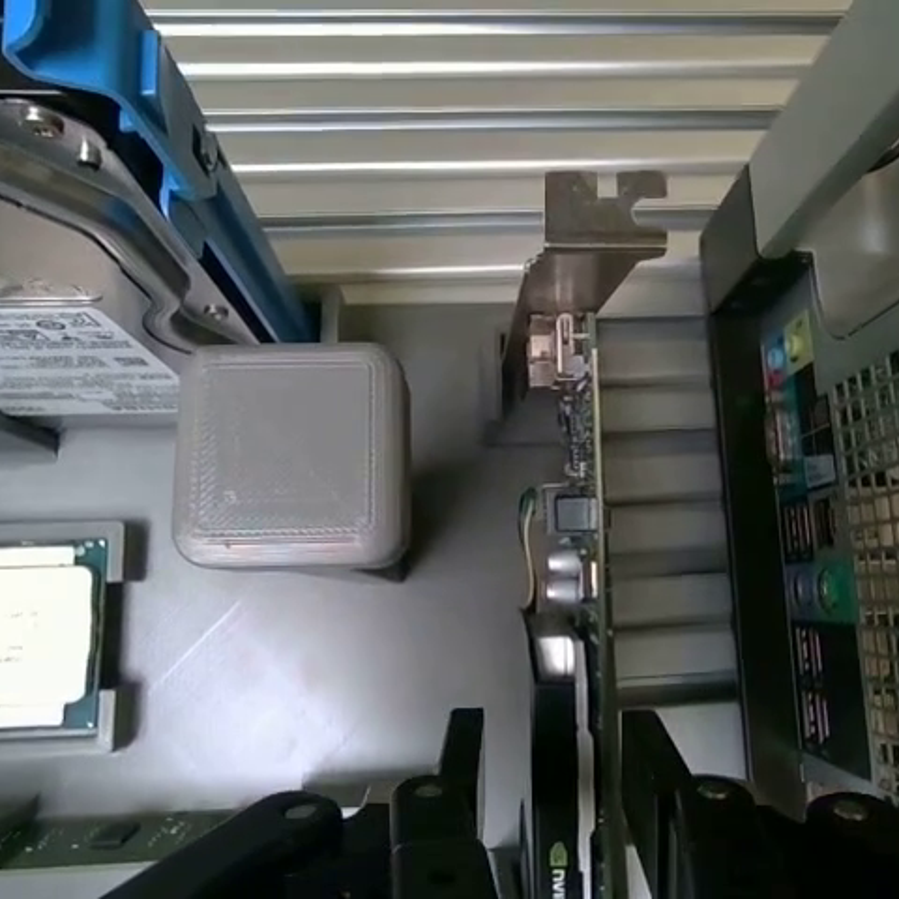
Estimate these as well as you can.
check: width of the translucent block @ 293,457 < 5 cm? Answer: Yes
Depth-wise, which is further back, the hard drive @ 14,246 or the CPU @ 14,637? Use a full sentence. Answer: Seen from the camera, of the hard drive @ 14,246 and the CPU @ 14,637 the further one is the CPU.
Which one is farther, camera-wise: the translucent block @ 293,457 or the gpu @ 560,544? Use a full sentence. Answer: Comparing the translucent block @ 293,457 with the gpu @ 560,544, the object at greater depth is the gpu.
